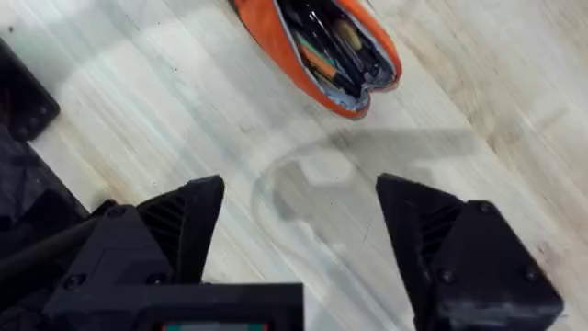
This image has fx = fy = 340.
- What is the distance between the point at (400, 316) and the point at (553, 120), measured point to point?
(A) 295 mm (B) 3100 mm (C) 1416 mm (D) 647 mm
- (A) 295 mm
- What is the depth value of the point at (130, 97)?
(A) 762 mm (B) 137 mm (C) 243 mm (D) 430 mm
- (D) 430 mm
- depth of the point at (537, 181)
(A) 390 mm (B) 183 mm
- (A) 390 mm
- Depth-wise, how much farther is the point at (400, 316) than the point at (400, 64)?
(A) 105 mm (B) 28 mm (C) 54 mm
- (A) 105 mm
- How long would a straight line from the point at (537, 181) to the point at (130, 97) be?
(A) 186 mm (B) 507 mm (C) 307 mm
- (B) 507 mm
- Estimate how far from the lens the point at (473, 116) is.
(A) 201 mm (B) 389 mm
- (B) 389 mm
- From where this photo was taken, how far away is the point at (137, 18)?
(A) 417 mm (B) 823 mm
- (A) 417 mm
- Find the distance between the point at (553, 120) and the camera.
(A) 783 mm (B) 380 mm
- (B) 380 mm
